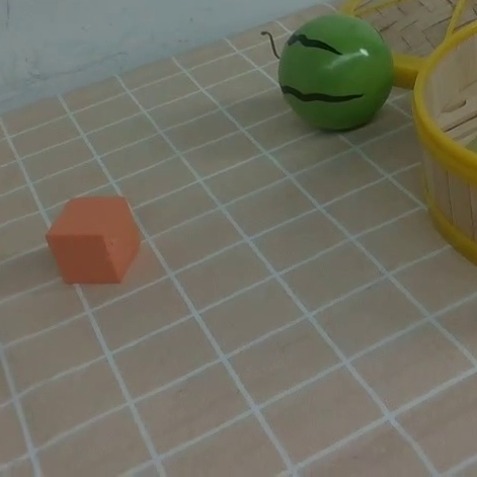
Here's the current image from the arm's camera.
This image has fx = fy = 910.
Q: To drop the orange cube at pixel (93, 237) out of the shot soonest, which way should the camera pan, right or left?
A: Right
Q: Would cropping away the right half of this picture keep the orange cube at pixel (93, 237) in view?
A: Yes
